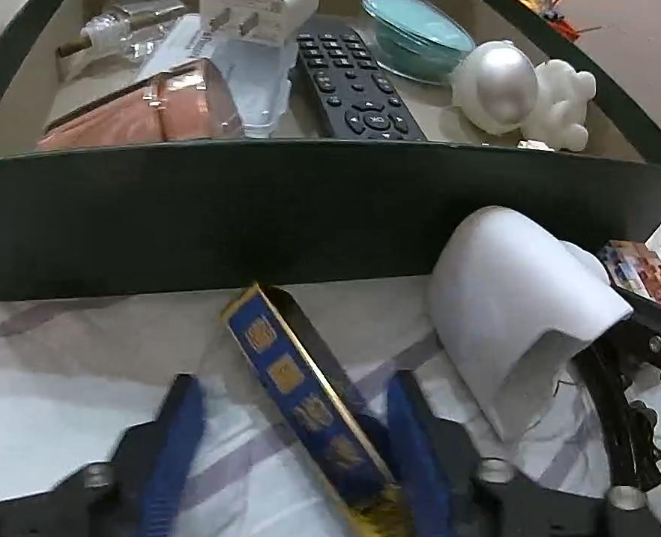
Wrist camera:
(1) How far back from the lens is the spot at pixel column 635, row 376?
Solution: 0.147 meters
(2) Checking: how far is the spot at pixel column 425, row 433 from my camera right now?
Solution: 0.091 meters
(3) is the spot at pixel column 495, row 195 more distant from the lens than the spot at pixel column 315, row 530
Answer yes or no.
Solution: yes
(4) I want to know how far the spot at pixel column 507, row 280 is from the camera.
Solution: 0.112 meters
(5) Estimate the true distance between the spot at pixel column 315, row 530 and the spot at pixel column 507, row 280.
Solution: 0.078 meters
(6) What's the distance to the spot at pixel column 481, row 448 from the camera position?
Solution: 0.122 meters
(7) What depth does the camera see the spot at pixel column 586, row 190 at?
Solution: 0.139 meters
